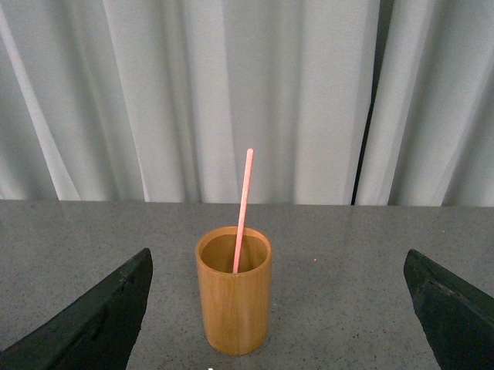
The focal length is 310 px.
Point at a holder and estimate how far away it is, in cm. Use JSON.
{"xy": [234, 309], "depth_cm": 31.5}
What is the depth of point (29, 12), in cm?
47.7
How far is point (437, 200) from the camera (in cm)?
63.4
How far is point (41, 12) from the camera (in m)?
0.48
